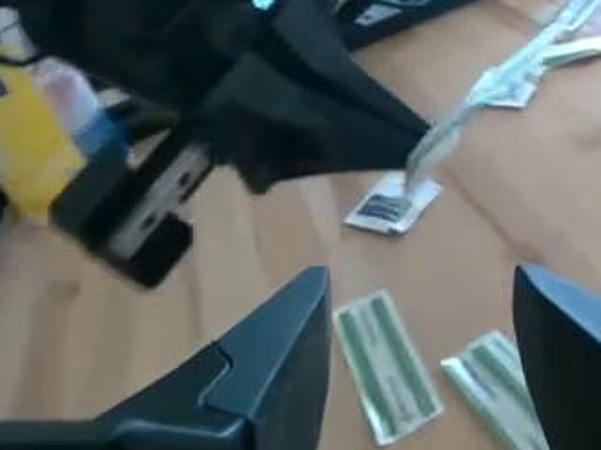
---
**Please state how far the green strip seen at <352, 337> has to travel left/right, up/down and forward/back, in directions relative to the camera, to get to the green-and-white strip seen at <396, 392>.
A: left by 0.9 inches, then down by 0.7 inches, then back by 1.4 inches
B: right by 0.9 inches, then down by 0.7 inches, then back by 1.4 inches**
B

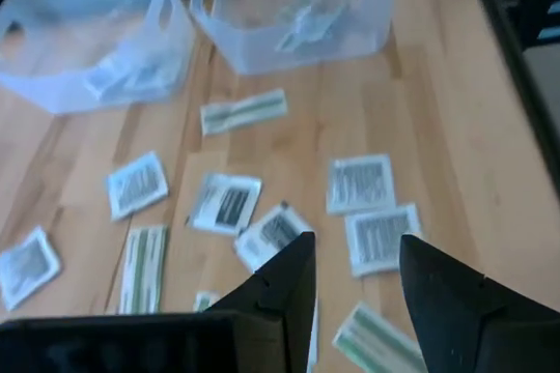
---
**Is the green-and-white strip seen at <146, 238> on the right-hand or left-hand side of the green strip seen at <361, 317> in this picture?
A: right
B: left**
B

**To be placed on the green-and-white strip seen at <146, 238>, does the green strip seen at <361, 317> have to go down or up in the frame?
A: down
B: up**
B

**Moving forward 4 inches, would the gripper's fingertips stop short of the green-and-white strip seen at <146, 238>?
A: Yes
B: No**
A

